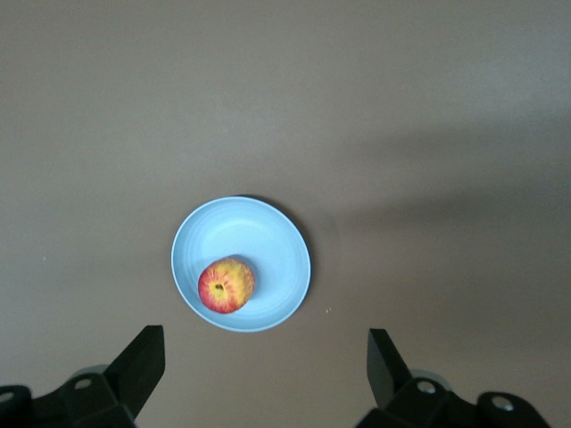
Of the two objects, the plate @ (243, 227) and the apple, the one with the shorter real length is the apple.
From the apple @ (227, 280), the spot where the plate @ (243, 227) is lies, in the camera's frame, 2 centimetres right, 7 centimetres up and 4 centimetres forward.
